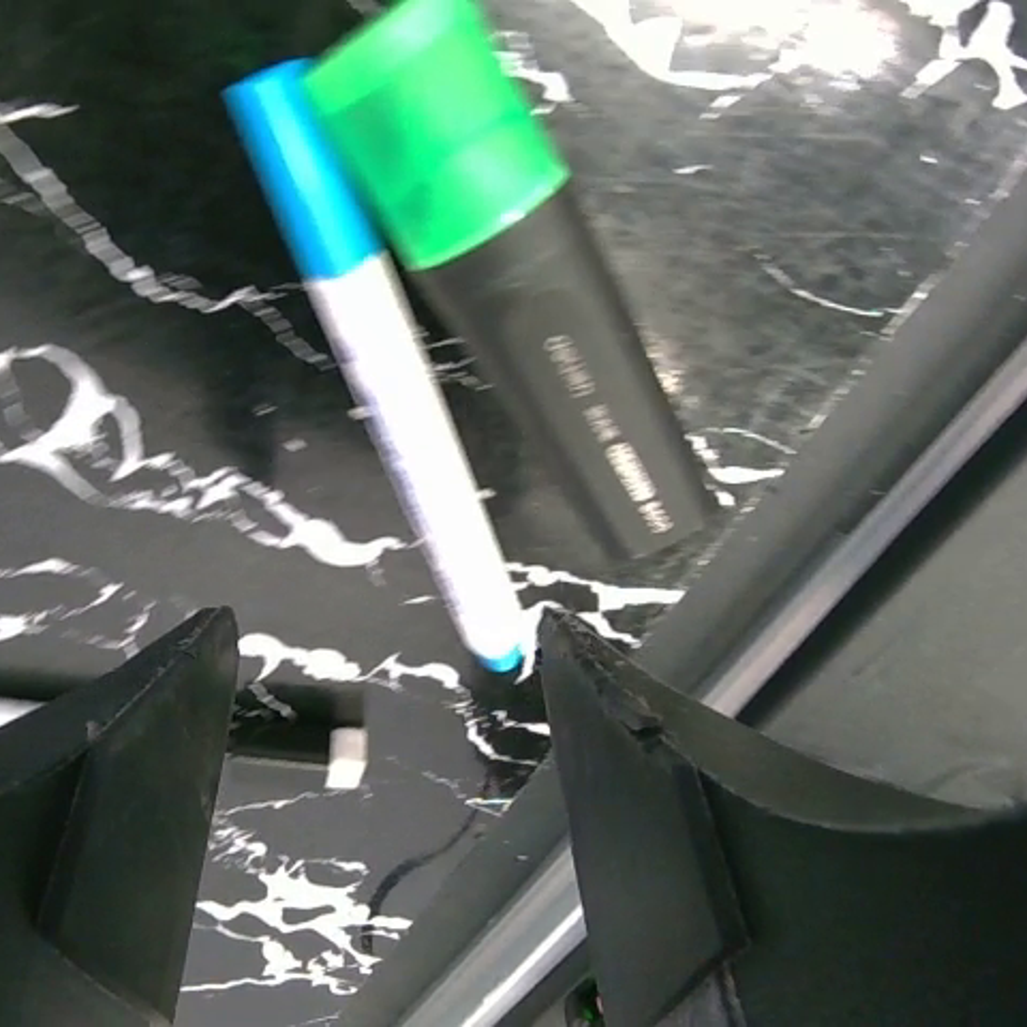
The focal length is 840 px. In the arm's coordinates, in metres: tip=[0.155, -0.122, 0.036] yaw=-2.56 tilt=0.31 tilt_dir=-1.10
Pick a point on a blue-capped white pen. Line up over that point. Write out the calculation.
Blue-capped white pen: at (351, 287)
Where the gripper would land: (387, 538)
Error right in the picture ≈ -0.006 m
Error up in the picture ≈ 0.057 m
Picture right, in the arm's axes = (cos(yaw), sin(yaw)) = (cos(-2.56), sin(-2.56)) = (-0.836, -0.549)
Picture up, in the arm's axes = (-sin(yaw), cos(yaw)) = (0.549, -0.836)
Move = error right * picture right + error up * picture up = -0.006 * (-0.836, -0.549) + 0.057 * (0.549, -0.836) = (0.036, -0.044) m
Goal = tip + move = (0.155, -0.122) + (0.036, -0.044) = (0.191, -0.166) m
Distance to move = sqrt(0.036^2 + (-0.044)^2) = 0.057 m
Lined up before the move (within 0.02 m)? 0.057 >= 0.02, so no
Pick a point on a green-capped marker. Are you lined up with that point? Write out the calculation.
Green-capped marker: at (437, 138)
Where the gripper would land: (387, 538)
Error right in the picture ≈ 0.006 m
Error up in the picture ≈ 0.080 m
Picture right, in the arm's axes = (cos(yaw), sin(yaw)) = (cos(-2.56), sin(-2.56)) = (-0.836, -0.549)
Picture up, in the arm's axes = (-sin(yaw), cos(yaw)) = (0.549, -0.836)
Move = error right * picture right + error up * picture up = 0.006 * (-0.836, -0.549) + 0.080 * (0.549, -0.836) = (0.039, -0.070) m
Goal = tip + move = (0.155, -0.122) + (0.039, -0.070) = (0.194, -0.192) m
Distance to move = sqrt(0.039^2 + (-0.070)^2) = 0.080 m
Lined up (within 0.02 m)? 0.080 >= 0.02, so no
